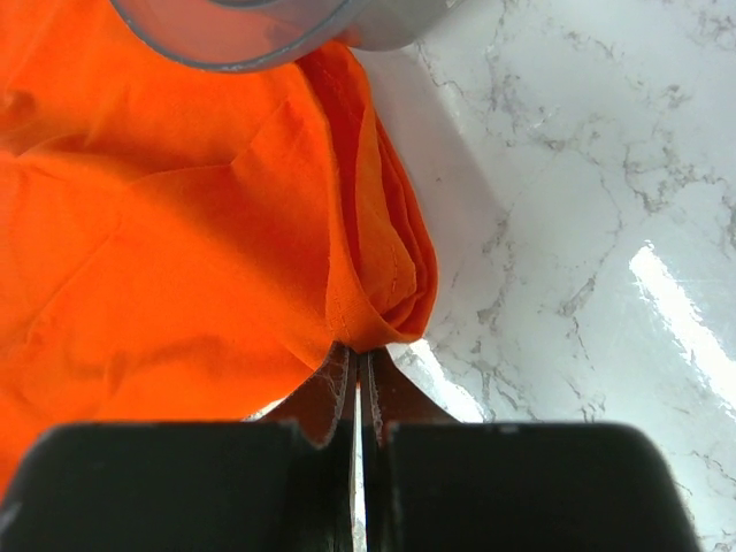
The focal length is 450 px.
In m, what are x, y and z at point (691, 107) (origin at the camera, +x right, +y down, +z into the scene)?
(0.094, -0.049, 0.128)

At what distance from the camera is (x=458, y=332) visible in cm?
16.6

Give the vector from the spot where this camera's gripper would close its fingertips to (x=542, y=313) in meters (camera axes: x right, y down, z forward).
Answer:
(0.062, -0.008, 0.004)

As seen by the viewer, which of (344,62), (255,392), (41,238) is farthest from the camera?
(41,238)

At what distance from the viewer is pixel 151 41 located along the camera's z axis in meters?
0.092

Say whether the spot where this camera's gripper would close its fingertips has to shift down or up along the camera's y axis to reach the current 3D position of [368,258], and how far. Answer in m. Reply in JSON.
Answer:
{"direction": "up", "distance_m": 0.027}

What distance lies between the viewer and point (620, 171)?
0.138m

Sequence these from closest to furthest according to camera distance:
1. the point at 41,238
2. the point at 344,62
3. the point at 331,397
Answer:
the point at 331,397 → the point at 344,62 → the point at 41,238

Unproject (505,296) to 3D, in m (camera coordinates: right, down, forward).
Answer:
(0.049, 0.007, 0.157)

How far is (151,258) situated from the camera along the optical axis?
21.7 cm

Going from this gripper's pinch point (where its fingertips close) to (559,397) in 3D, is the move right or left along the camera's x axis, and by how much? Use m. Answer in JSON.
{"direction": "right", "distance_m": 0.068}

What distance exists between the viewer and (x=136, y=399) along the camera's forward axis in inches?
9.02

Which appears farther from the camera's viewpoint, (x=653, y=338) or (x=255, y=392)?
(x=255, y=392)

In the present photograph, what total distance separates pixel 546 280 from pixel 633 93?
6.2cm

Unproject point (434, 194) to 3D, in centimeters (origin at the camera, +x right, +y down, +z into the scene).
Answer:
(2.5, -3.0, 16.3)

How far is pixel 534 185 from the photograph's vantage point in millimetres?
149

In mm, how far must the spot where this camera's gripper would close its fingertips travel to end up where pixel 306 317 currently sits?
32

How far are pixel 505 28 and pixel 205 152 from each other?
0.133 meters

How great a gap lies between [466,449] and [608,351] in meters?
0.133

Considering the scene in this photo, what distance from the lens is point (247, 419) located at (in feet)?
0.698

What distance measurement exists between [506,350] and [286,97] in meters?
0.129

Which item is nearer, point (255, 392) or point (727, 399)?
point (727, 399)

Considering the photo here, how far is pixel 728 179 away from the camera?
0.416 ft

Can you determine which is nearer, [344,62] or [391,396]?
[391,396]

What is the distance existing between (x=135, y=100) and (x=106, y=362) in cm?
13.6

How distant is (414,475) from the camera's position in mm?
32

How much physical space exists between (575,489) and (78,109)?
0.279 m
